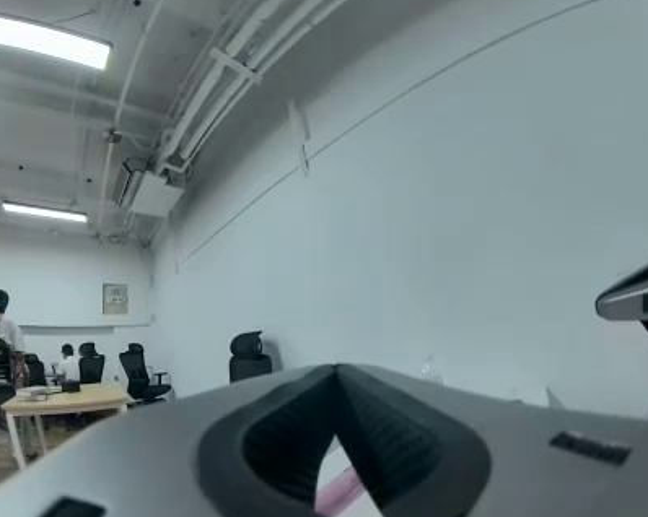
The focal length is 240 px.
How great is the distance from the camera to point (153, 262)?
4.236 metres

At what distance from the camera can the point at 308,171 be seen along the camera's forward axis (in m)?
1.464

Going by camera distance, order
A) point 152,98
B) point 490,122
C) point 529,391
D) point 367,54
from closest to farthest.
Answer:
point 529,391 → point 490,122 → point 367,54 → point 152,98

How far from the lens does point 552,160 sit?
0.634m

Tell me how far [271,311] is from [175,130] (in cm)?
164.9

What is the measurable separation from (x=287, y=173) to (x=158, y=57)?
1886 millimetres

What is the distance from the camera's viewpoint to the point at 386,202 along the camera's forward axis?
1103mm

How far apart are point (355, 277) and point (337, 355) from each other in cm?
42.9

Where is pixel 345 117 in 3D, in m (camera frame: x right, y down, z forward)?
(0.123, -0.810, 1.279)

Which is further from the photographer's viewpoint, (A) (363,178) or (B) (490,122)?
(A) (363,178)

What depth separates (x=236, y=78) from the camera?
1354 millimetres

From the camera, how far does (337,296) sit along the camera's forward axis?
127.2 cm

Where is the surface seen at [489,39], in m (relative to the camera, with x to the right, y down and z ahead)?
(0.747, -0.991, 0.737)

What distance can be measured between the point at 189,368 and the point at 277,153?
277.7cm

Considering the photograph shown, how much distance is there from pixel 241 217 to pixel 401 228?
4.634 feet

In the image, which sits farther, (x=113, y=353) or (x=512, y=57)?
(x=113, y=353)

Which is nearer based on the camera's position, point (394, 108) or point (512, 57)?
point (512, 57)

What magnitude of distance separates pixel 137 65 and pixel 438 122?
2734 mm

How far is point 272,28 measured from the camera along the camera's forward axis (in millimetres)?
1151

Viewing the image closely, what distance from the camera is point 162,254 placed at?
378.0cm

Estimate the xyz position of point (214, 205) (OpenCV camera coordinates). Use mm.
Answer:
(-1152, -546, 2416)

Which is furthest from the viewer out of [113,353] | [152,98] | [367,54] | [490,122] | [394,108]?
[113,353]

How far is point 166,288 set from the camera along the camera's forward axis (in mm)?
3505
